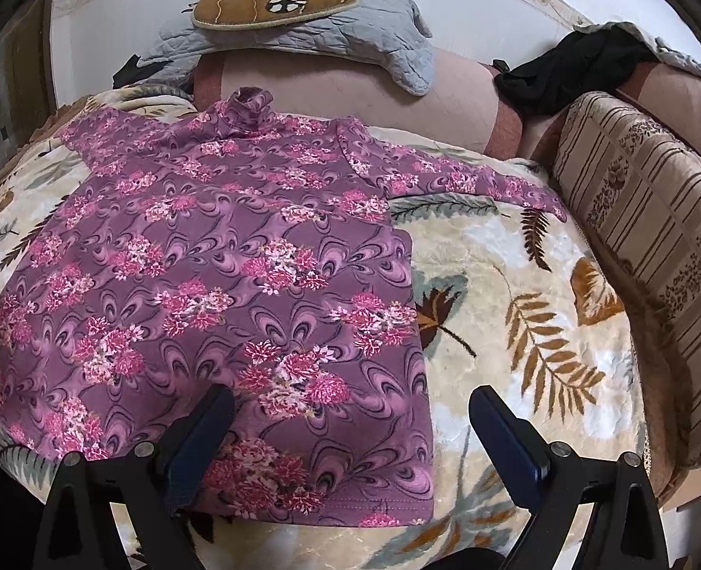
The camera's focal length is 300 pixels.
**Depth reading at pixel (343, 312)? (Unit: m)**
approx. 0.226 m

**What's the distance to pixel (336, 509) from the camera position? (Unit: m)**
approx. 0.137 m

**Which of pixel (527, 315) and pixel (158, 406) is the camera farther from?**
pixel (527, 315)

